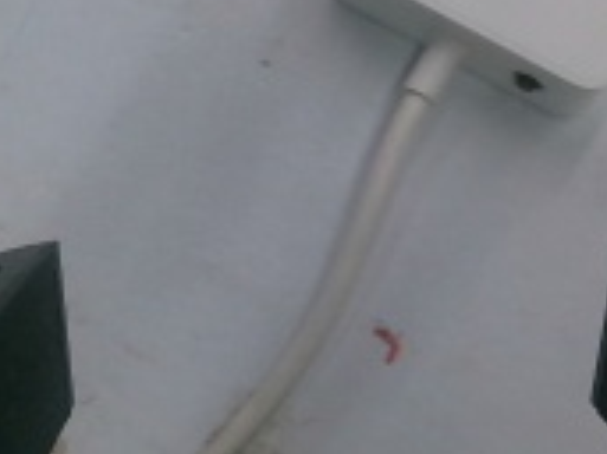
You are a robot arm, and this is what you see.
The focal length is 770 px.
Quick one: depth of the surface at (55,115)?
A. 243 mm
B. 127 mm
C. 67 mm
A. 243 mm

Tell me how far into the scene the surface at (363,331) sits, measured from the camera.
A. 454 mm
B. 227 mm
B. 227 mm

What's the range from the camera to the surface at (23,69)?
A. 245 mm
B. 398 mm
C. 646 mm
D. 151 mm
A. 245 mm

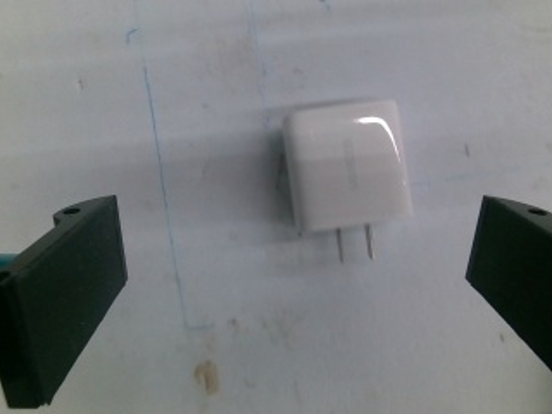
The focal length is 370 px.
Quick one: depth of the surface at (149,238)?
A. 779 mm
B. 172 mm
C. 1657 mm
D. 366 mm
B. 172 mm

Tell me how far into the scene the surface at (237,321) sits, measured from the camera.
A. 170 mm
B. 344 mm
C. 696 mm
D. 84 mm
A. 170 mm

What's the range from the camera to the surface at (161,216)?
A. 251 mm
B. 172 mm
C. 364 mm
B. 172 mm

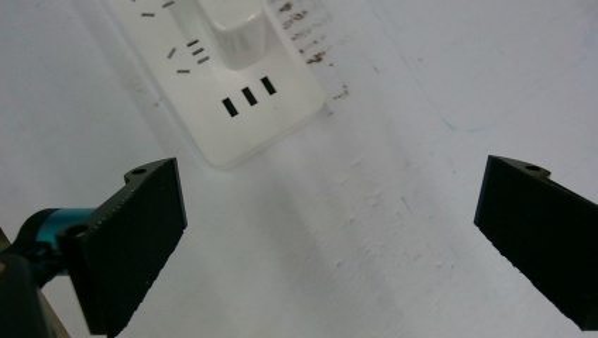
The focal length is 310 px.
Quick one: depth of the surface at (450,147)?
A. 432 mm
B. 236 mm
B. 236 mm

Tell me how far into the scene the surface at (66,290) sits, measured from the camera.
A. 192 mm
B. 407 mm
A. 192 mm

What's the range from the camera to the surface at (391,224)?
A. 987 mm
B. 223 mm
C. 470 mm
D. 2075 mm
B. 223 mm

